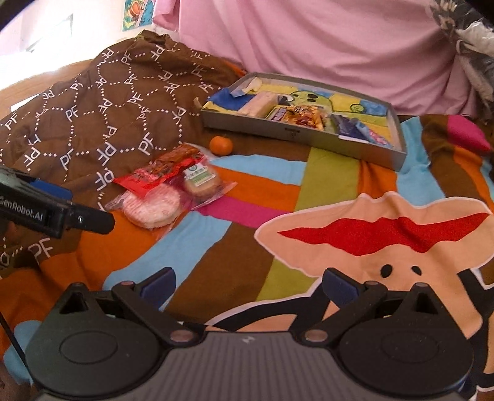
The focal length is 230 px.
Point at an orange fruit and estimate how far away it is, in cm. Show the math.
Location: (220, 145)
Opposite edges: (209, 143), (232, 149)
Apparent span = sqrt((232 - 209)**2 + (149 - 143)**2) = 24 px
Physical span ~ 3.8 cm
Distance = focal length * physical span / apparent span = 230 * 3.8 / 24 = 36.4 cm
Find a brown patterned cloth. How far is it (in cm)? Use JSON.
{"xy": [98, 126], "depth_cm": 32.3}
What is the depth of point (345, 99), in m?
0.451
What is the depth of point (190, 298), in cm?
18.2
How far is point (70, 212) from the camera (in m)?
0.115
